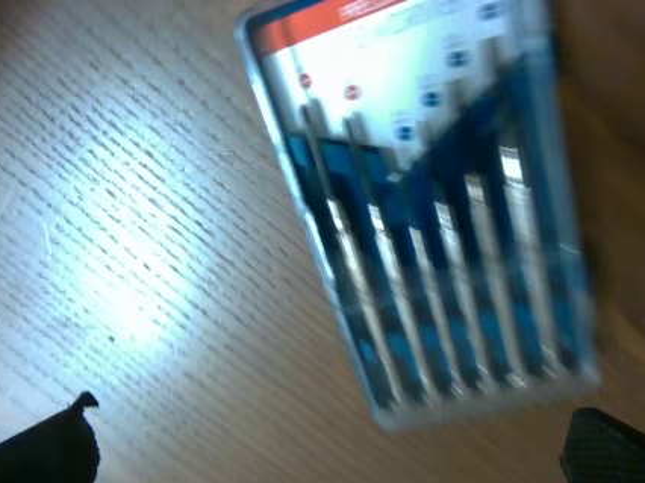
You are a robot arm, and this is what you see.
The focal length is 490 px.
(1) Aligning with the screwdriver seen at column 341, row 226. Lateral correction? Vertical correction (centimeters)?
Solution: right 0.5 / up 2.0
